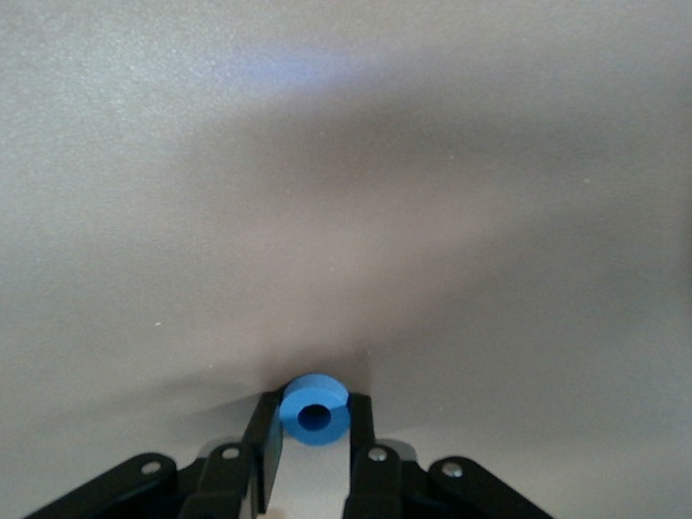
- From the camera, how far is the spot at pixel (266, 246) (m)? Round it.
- around 0.14 metres
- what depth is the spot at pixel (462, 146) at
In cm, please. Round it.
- around 13 centimetres
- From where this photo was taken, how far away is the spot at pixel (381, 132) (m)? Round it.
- around 0.13 metres
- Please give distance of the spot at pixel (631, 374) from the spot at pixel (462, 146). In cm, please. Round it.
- around 11 centimetres
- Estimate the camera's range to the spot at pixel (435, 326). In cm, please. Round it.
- around 15 centimetres
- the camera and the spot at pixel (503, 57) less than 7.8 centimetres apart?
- nope
